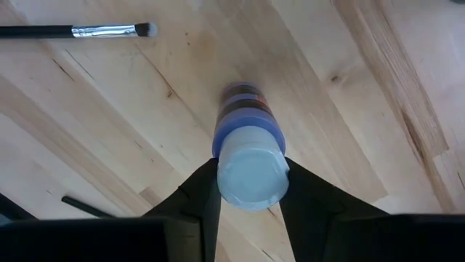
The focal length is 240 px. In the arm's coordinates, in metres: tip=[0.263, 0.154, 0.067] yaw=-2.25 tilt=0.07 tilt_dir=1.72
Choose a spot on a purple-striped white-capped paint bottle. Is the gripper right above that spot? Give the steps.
Purple-striped white-capped paint bottle: at (247, 148)
Going straight down, the gripper lands at: (254, 169)
Offset right in the picture ~ -0.004 m
Offset up in the picture ~ 0.021 m
Picture right, in the arm's axes = (cos(yaw), sin(yaw)) = (cos(-2.25), sin(-2.25)) = (-0.628, -0.778)
Picture up, in the arm's axes = (-sin(yaw), cos(yaw)) = (0.778, -0.628)
Move = offset right * picture right + offset up * picture up = -0.004 * (-0.628, -0.778) + 0.021 * (0.778, -0.628) = (0.019, -0.010) m
Target = tip + move = (0.263, 0.154) + (0.019, -0.010) = (0.282, 0.144) m
Length of the move = sqrt(0.019**2 + (-0.010)**2) = 0.021 m
Lined up (within 0.02 m)? 0.021 >= 0.02, so no
